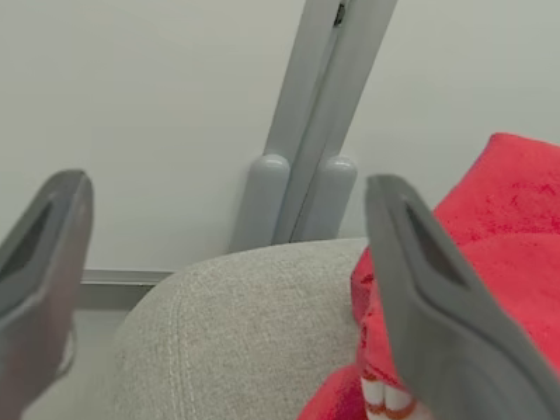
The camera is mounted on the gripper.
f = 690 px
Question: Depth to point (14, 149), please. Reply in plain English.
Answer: Roughly 0.593 m from the viewpoint.

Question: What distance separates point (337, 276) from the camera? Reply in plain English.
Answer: Point (337, 276) sits about 0.376 m away.

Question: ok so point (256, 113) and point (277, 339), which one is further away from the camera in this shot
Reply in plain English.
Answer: point (256, 113)

